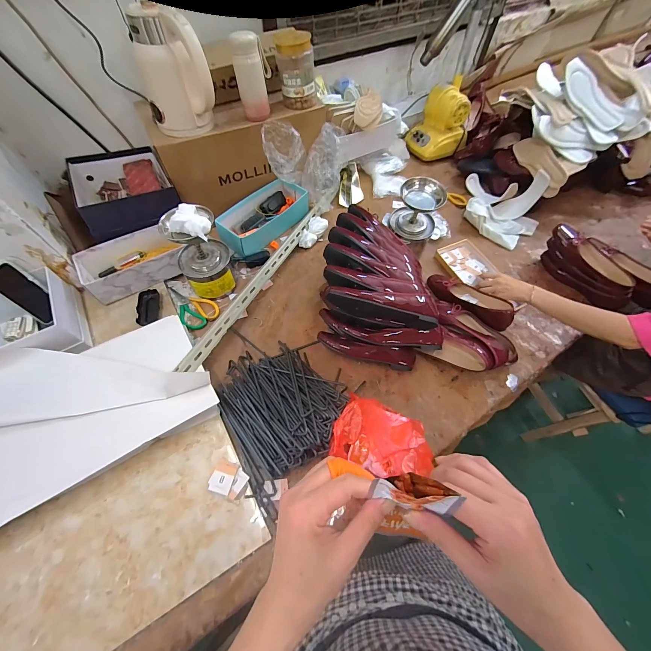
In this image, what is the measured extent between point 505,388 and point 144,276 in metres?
1.016

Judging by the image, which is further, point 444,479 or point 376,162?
point 376,162

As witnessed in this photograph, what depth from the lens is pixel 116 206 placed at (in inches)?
31.08

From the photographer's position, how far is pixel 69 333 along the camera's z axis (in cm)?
68.6

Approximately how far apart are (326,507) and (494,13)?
5.978ft

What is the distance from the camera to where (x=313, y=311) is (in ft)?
2.798

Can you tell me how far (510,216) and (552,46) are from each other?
4.315 ft

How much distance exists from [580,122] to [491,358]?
83.2 cm

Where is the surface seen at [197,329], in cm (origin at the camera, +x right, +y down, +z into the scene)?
(-34.8, 1.1, 80.1)

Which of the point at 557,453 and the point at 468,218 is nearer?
the point at 468,218

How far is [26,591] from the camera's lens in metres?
0.522

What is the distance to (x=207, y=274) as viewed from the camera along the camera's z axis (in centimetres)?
79.1

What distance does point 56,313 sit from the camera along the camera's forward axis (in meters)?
0.670

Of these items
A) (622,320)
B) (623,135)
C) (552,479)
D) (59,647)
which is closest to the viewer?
(59,647)

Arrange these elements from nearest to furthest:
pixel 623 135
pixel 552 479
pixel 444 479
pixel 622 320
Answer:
pixel 444 479 < pixel 622 320 < pixel 623 135 < pixel 552 479

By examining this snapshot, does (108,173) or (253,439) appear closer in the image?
(253,439)

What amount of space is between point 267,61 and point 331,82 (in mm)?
413

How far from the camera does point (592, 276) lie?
858 millimetres

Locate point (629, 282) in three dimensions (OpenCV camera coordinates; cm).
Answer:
(84.4, -11.9, 81.5)

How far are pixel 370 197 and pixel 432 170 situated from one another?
1.064 ft

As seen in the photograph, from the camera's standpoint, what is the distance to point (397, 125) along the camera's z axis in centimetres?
109.3

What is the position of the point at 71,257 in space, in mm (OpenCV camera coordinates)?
(-669, -180, 775)

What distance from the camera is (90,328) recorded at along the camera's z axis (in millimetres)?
778
